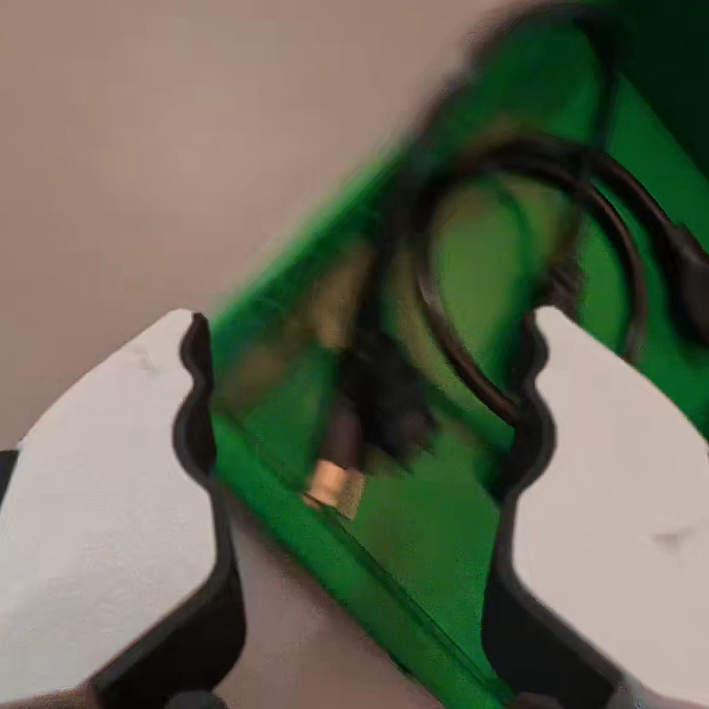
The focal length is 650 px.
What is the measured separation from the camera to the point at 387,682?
0.30 m

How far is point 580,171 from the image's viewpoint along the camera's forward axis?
30.8 centimetres

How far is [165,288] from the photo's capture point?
283mm

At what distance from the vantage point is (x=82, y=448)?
0.298 feet

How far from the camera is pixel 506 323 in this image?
0.32m

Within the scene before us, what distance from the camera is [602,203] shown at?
12.56 inches
